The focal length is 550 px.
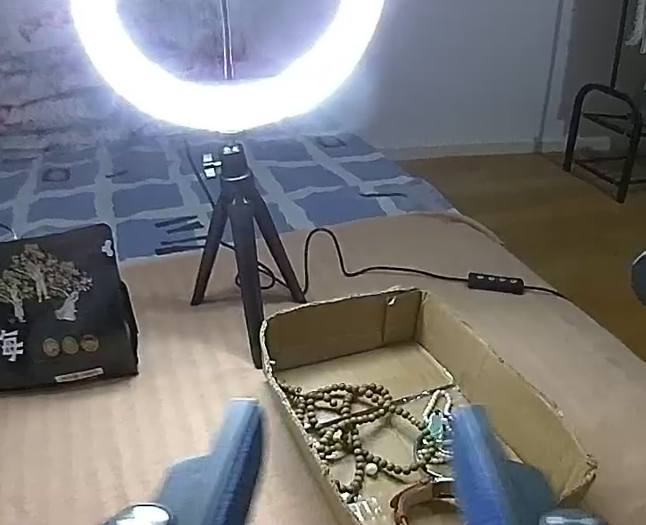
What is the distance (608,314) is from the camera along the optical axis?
3.835 ft

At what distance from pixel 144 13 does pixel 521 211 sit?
1239mm

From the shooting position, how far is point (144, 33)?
41.2 centimetres

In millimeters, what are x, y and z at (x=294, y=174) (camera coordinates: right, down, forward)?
(-53, -160, 992)

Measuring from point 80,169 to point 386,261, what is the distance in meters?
0.665

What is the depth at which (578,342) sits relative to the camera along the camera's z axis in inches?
21.38

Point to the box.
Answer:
[529, 393]

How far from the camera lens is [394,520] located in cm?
35.0

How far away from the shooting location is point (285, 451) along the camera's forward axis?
1.367ft

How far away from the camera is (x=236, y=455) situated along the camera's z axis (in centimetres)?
10.0

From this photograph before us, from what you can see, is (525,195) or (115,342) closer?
(115,342)

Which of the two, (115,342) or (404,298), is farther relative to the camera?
(404,298)

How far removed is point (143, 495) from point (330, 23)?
40.1 centimetres

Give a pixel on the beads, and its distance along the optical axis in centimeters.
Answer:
[351, 420], 42.0 centimeters

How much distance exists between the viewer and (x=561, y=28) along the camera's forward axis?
6.460 feet

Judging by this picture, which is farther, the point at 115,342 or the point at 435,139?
the point at 435,139

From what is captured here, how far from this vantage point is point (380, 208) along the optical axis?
0.860 meters

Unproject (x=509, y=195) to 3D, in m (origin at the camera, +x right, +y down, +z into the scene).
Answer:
(0.628, -0.230, 1.771)

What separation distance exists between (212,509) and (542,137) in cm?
240.0
